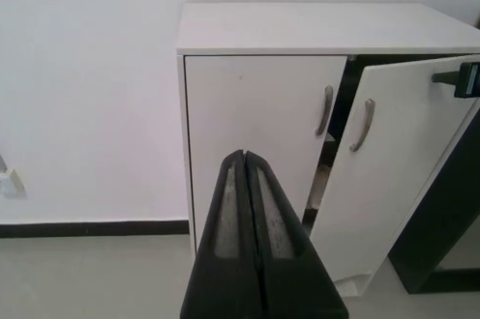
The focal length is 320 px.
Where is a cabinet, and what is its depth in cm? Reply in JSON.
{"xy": [326, 25], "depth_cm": 47.7}
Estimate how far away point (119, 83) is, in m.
0.682
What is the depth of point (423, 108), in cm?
47.6
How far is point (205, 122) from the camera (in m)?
0.466
